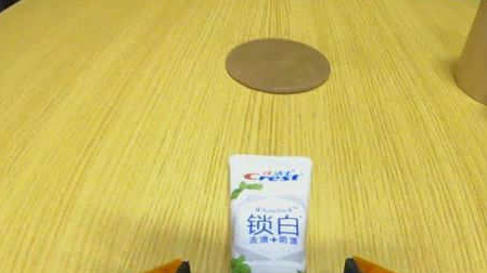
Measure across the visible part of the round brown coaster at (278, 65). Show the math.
True size ~ 8.8 cm
Edges: (226, 59), (329, 72)
Size in pixels = sqrt((329 - 226)**2 + (72 - 59)**2) = 104 px
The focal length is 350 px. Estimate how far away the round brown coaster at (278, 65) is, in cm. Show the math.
Depth = focal length * true size / size in pixels = 350 * 8.8 / 104 = 29.6 cm
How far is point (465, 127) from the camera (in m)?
0.244
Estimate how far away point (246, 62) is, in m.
0.285
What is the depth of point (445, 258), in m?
0.156
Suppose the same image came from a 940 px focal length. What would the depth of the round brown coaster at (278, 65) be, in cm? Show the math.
Depth = focal length * true size / size in pixels = 940 * 8.8 / 104 = 79.5 cm
